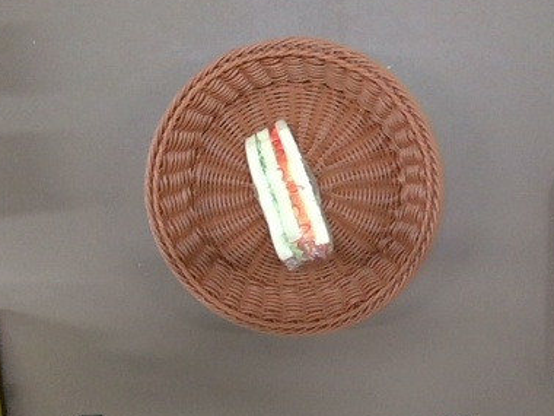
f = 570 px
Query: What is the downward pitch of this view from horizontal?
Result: About 81 deg.
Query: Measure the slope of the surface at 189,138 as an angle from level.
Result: About 55 deg.
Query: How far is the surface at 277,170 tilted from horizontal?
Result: About 43 deg.
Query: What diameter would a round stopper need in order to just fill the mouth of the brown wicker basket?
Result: About 275 mm.
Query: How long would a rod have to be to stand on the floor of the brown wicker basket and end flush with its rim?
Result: About 44 mm.
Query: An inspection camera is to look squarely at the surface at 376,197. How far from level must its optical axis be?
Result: About 89 deg.
